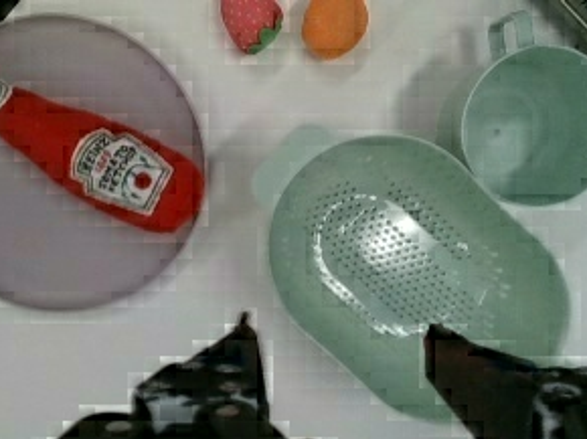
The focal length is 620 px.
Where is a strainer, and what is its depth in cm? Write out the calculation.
Pixel: (415, 253)
Opposite edges: (336, 356), (495, 197)
Span in pixels = sqrt((495 - 336)**2 + (356 - 197)**2) = 225 px
Actual span ~ 17.9 cm
Depth = focal length * actual span / span in pixels = 620 * 17.9 / 225 = 49.3 cm
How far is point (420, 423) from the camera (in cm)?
55.9
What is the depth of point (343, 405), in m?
0.559
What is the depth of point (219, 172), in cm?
56.7
